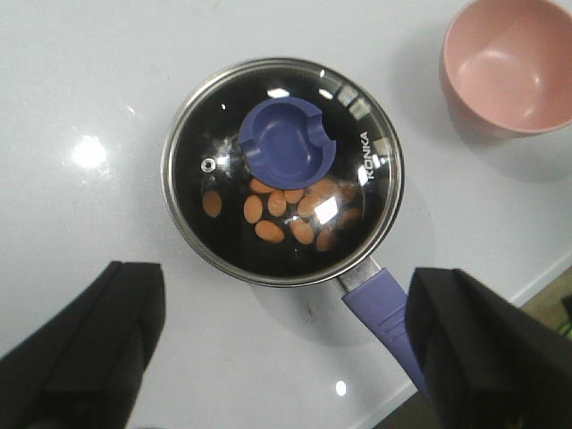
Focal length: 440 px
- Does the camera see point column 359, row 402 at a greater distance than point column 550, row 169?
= no
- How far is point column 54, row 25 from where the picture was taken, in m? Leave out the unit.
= 0.44
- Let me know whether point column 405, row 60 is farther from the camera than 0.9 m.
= no
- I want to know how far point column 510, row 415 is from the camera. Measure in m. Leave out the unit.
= 0.08
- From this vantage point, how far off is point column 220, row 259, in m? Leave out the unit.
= 0.30
